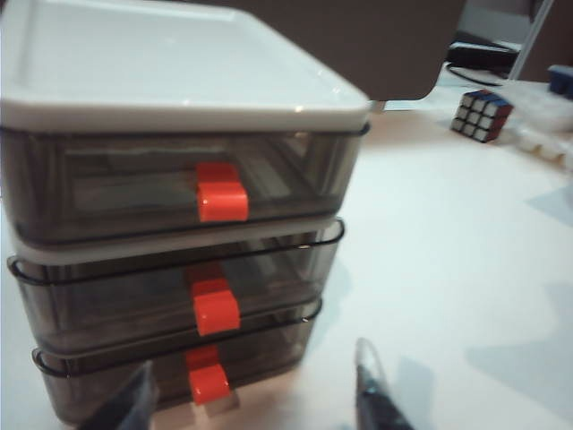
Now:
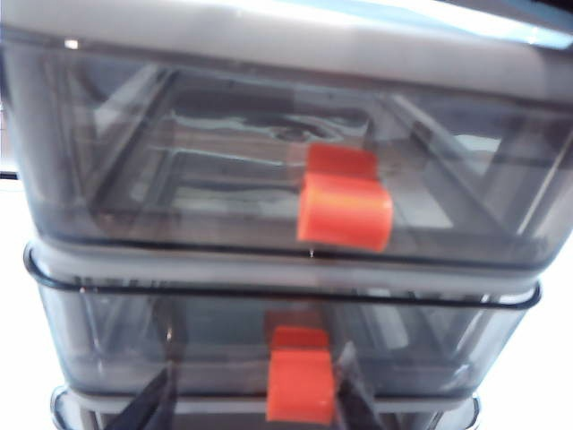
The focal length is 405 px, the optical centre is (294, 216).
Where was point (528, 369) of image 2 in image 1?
[362, 266]
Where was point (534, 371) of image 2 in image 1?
[365, 266]
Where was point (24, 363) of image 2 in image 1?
out of view
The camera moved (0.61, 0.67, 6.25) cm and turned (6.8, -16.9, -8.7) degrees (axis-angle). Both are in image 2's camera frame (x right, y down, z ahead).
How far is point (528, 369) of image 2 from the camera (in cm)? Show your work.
Match in image 1: (362, 266)
Lens distortion: small
With the camera's turn undone = (362, 266) rotated by (-6.8, 16.9, 8.7) degrees = (485, 344)
Disparity in x = 485 - 528 = -43 px
Pixels from centre = 485 - 294 = 191 px
Depth = (focal length * move right - pixels from centre * move ahead) / disparity = (405 * 0.61 - 191 * 6.25) / (-43) = (247.05 - 1193.75) / (-43) = -946.7 / (-43) = 22.0 cm
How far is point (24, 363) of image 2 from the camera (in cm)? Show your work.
Match in image 1: out of view, so can't triangulate
Depth by eye ≈ 18.8 cm
